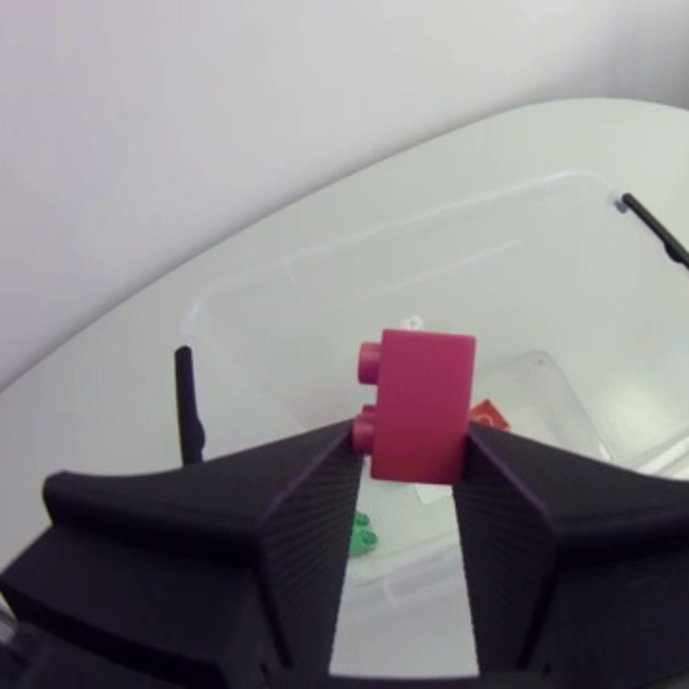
- Longest side of the red brick — how long (mm)? Number only.
= 36
- Is the red brick small enough across to fit a 10 millimetres opening? (Y/N)
= N.
- What distance separates the red brick from the camera (mm)? Number only.
= 97
